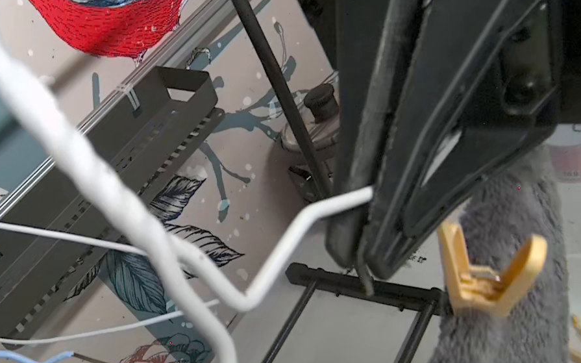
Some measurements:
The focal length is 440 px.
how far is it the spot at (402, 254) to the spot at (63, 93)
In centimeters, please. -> 61.1 centimeters.
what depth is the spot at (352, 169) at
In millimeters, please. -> 121 millimeters.
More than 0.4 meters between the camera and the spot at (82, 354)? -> Yep.
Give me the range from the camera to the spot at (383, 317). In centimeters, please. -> 67.0 centimeters.
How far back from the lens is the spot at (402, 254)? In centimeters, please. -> 12.2 centimeters.
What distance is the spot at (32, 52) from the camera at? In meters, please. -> 0.566 meters.
